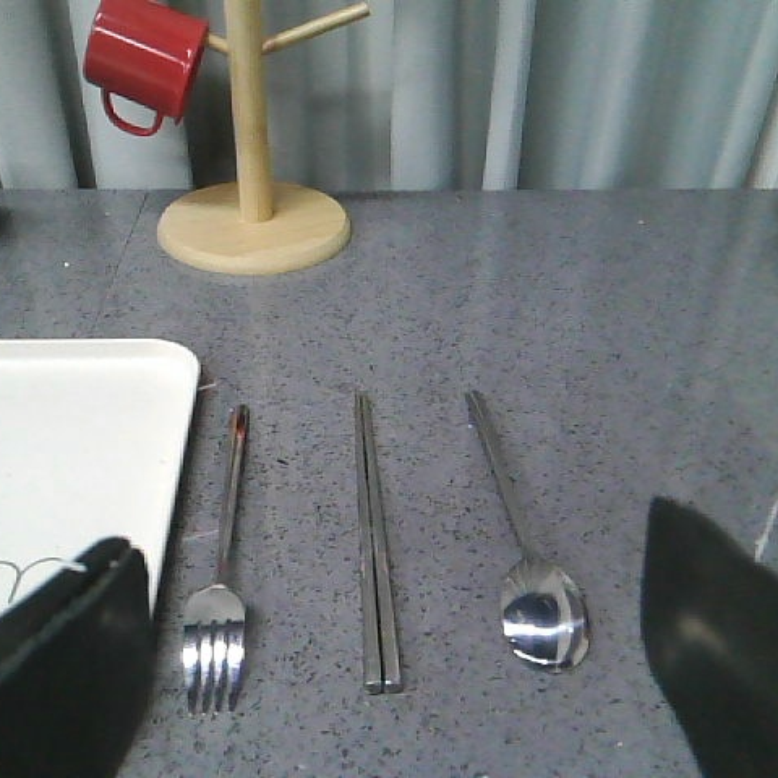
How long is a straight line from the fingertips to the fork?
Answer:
Approximately 9.1 in.
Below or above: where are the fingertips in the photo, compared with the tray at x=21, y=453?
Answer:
Below.
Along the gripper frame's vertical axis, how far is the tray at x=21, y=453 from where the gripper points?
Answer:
4.5 in down.
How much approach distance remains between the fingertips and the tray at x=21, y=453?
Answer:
Approximately 10.7 in.
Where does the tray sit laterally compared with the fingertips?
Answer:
7.6 in to the left.
